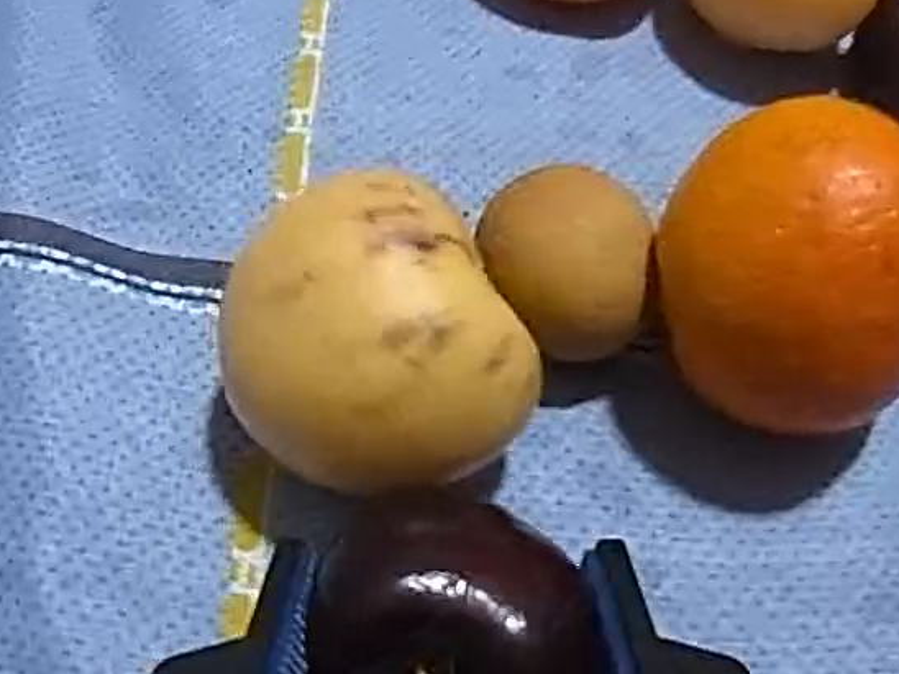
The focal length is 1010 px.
If this photo were placed immediately to the right of another photo, would the large orange at x=806, y=261 be closer to the join than to this photo's outer edge?
No
Viewing this photo the right way up, on which side of the yellow pear-like fruit at x=369, y=353 does the large orange at x=806, y=261 appear: left or right?
Right
Which way, left or right in the camera view, would the yellow pear-like fruit at x=369, y=353 need to slide to close the horizontal gap with the small brown fruit at x=563, y=261?
Right
